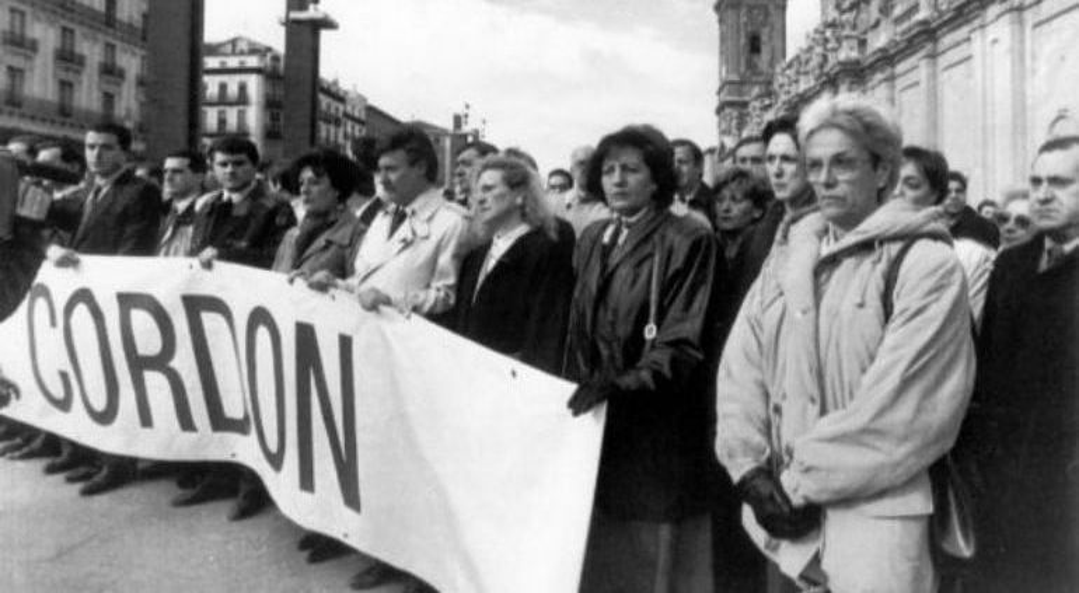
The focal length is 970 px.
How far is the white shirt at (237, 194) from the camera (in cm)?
531.2
